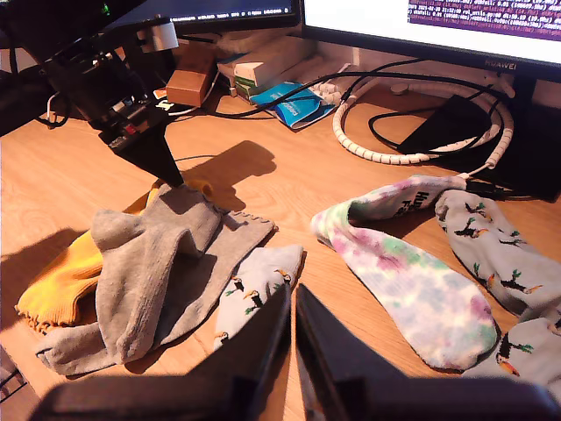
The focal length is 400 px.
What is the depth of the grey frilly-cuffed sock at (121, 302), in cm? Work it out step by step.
Real span ≈ 20.7 cm
Endpoints: (67, 374), (203, 196)
Span in the image = √((203 - 67)² + (374 - 196)²) = 224 px
Distance from the camera = focal length × real span / span in the image = 400 × 20.7 / 224 = 37.0 cm
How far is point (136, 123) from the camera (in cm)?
34.1
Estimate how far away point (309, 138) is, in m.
0.562
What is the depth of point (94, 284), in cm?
37.1
